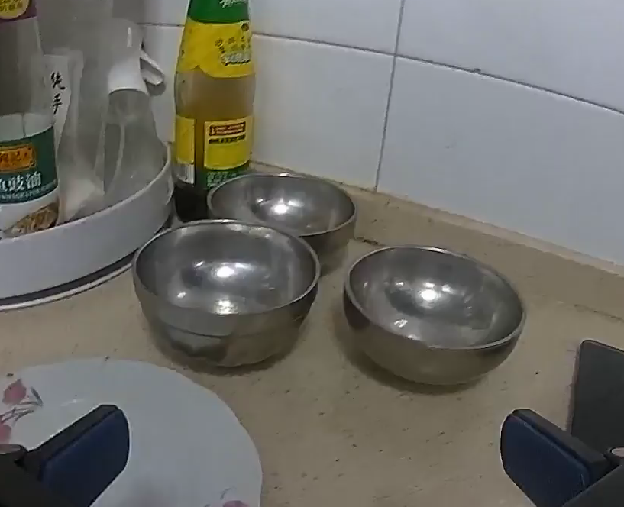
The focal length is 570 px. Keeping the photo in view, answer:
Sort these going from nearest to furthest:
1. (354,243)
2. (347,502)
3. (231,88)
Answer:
(347,502), (231,88), (354,243)

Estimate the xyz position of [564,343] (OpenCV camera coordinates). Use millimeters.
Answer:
(192, 68, 397)

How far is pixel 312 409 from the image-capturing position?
1.054 ft

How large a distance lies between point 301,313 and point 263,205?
6.70 inches

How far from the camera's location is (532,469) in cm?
11.2

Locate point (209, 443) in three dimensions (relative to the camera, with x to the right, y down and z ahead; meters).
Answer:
(-0.052, 0.096, 0.275)

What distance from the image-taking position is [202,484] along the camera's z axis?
252 millimetres

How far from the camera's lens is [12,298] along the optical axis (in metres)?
0.368

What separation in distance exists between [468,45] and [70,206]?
33.4 centimetres

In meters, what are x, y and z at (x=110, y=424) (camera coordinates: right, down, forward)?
(-0.046, 0.039, 0.119)

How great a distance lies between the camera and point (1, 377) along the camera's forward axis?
31.2cm

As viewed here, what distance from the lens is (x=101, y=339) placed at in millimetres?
358

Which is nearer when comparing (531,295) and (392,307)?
(392,307)

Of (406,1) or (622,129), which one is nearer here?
(622,129)

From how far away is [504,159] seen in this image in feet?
1.456

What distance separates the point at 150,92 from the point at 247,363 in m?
0.346

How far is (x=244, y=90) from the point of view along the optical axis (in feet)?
1.499

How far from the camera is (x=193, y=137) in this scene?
463mm

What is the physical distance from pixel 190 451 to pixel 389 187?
30.9cm

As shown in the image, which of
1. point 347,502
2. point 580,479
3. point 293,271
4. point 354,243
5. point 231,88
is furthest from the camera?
point 354,243

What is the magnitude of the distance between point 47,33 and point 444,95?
31.8 cm

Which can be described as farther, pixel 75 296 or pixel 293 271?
pixel 75 296

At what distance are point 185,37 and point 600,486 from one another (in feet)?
1.467
